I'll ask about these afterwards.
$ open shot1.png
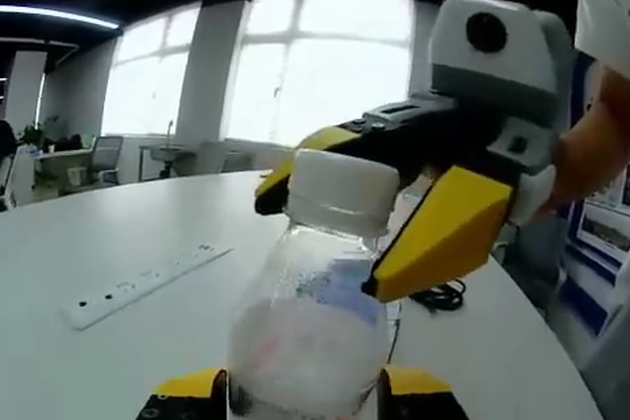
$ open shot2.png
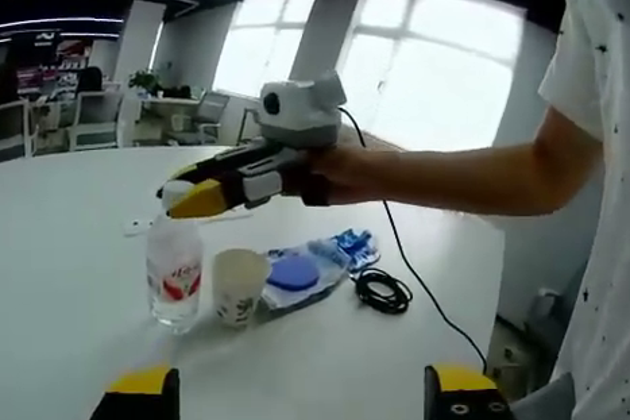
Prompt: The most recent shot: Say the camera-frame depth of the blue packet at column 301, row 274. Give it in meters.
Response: 0.463 m.

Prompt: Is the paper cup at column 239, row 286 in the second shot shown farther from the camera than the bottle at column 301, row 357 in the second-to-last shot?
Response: Yes.

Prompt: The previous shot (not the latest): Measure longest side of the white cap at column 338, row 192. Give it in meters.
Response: 0.028 m.

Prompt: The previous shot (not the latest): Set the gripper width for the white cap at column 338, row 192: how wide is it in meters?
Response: 0.019 m.

